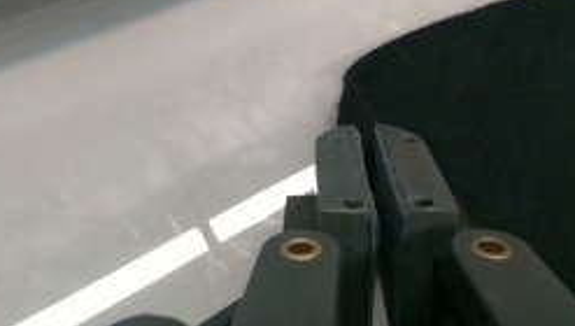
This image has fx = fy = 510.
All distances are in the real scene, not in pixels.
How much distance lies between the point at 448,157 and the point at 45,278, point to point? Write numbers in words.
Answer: four inches
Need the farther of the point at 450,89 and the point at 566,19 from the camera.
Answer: the point at 566,19
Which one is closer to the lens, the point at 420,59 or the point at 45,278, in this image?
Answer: the point at 45,278
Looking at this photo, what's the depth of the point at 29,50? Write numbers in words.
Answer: five inches
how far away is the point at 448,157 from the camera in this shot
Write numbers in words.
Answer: four inches
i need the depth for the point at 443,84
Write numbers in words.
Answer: five inches
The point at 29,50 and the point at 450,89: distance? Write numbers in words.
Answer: four inches
